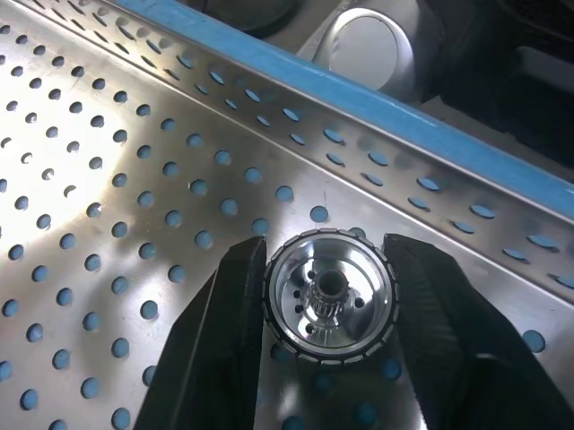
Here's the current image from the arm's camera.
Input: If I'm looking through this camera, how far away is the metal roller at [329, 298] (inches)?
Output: 3.6 inches.
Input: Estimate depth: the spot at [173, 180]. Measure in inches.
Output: 5.3 inches.
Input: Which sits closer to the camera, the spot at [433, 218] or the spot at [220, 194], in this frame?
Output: The spot at [433, 218].
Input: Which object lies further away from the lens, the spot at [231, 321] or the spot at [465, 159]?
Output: The spot at [465, 159].
